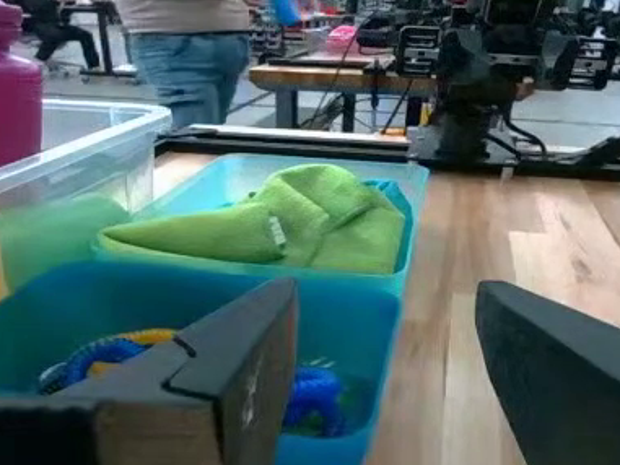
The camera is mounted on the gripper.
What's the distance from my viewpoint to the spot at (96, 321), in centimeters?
Approximately 34 centimeters.
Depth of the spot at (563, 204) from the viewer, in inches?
Roughly 22 inches.
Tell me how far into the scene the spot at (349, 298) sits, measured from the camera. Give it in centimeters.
That's 30 centimeters.
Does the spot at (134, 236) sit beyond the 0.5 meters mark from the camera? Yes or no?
No.
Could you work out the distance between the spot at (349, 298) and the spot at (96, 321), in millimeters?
Approximately 162 millimeters.
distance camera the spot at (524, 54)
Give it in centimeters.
50 centimeters from the camera.
